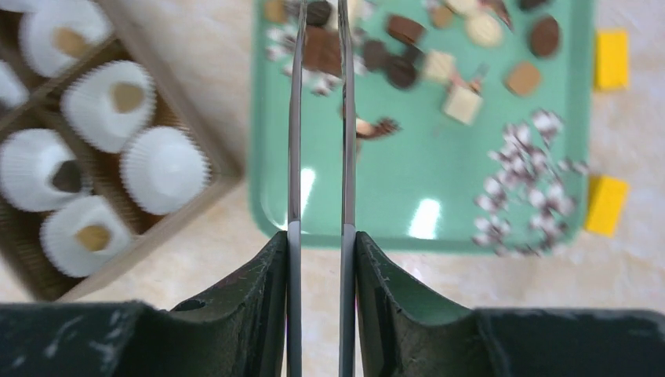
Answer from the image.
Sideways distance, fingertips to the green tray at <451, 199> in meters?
Laterally, the green tray at <451, 199> lies away from the gripper tips by 0.117 m to the right.

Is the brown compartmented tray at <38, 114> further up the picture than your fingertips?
Yes.

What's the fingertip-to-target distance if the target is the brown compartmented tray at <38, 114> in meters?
The gap from the gripper tips to the brown compartmented tray at <38, 114> is around 0.313 m.

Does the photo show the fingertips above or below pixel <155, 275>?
In the photo, the fingertips are above pixel <155, 275>.

